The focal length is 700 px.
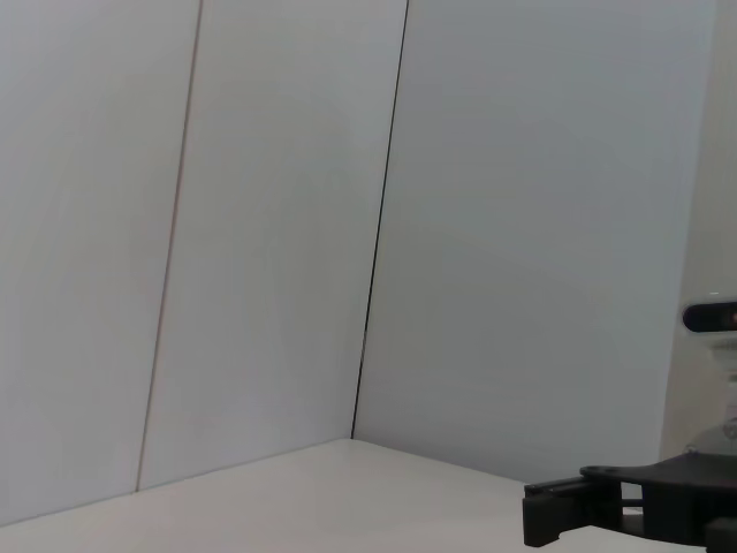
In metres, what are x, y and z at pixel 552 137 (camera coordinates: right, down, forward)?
(0.238, -0.178, 0.879)

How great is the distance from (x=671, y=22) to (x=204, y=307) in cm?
63.5

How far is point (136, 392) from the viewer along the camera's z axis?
0.603 metres

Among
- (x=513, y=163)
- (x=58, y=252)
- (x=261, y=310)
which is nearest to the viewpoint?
(x=58, y=252)

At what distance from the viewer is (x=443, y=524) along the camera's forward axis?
65.4cm

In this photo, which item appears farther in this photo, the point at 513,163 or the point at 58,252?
the point at 513,163

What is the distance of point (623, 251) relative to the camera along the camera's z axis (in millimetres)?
847

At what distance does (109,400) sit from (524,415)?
51.2 centimetres

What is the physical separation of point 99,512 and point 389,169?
0.571 meters

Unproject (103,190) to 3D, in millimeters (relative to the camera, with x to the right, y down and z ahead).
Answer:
(-199, -69, 545)

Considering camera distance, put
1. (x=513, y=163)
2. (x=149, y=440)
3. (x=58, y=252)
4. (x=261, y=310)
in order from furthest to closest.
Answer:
1. (x=513, y=163)
2. (x=261, y=310)
3. (x=149, y=440)
4. (x=58, y=252)

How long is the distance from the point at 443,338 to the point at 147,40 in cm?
52.8

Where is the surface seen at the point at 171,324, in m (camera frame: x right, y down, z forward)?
(-0.170, 0.040, 0.630)

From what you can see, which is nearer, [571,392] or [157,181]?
[157,181]

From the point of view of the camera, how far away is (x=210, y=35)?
0.626m

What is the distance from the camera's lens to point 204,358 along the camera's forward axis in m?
0.676

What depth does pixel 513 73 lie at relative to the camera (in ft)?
2.950

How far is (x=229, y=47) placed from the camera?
650 millimetres

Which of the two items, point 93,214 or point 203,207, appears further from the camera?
point 203,207

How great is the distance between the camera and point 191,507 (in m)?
0.607

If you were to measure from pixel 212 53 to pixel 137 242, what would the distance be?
0.609 ft

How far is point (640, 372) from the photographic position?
0.834m

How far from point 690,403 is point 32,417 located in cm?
71.2
